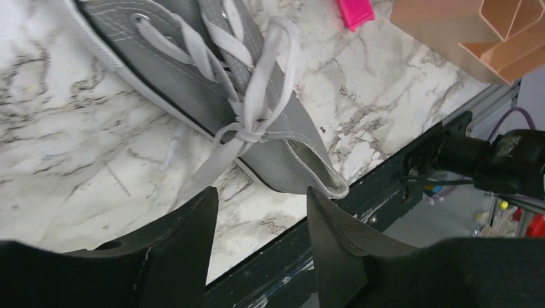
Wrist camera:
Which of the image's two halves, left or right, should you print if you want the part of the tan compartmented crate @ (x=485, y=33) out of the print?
left

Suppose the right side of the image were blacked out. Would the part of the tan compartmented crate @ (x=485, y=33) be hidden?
yes

